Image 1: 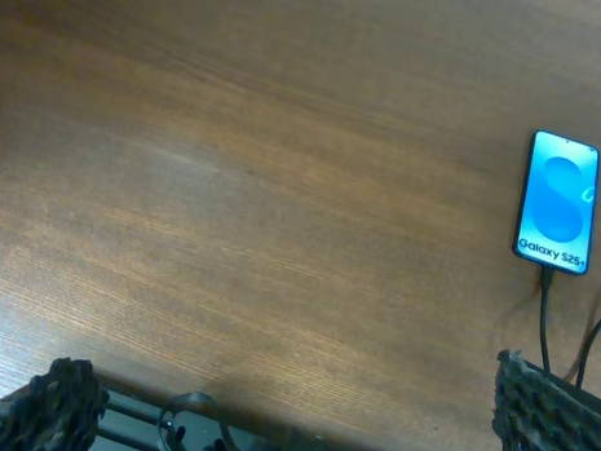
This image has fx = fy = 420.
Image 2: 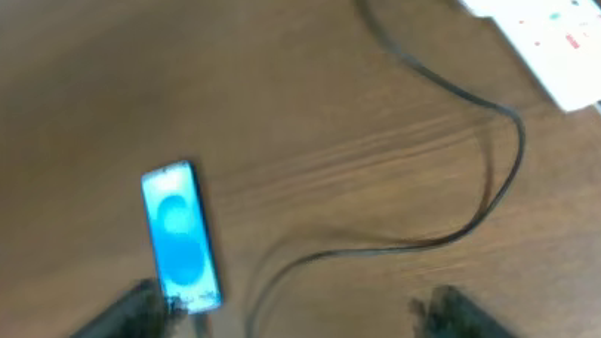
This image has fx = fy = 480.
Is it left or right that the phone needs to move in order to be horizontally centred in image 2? right
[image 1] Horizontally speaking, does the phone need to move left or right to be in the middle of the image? left
